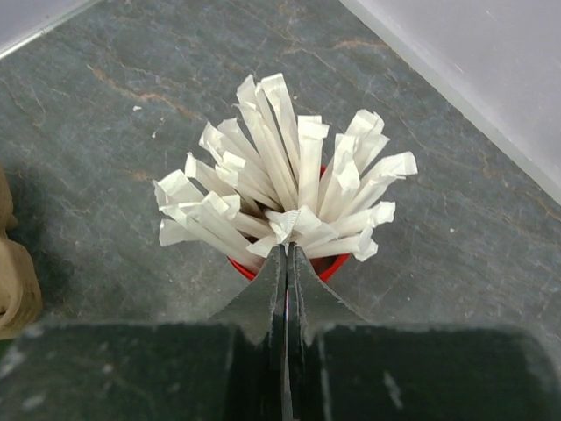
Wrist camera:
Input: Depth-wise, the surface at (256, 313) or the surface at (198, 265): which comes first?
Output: The surface at (256, 313)
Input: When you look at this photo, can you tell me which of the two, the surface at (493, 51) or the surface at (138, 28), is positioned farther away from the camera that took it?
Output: The surface at (138, 28)
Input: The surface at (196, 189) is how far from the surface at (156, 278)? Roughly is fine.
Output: 10 inches
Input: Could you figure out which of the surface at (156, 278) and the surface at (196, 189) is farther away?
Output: The surface at (156, 278)
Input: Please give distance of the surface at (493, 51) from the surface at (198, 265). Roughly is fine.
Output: 16 inches
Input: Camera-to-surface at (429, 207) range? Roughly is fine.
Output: 18 inches
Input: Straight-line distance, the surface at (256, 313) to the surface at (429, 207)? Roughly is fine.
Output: 16 inches
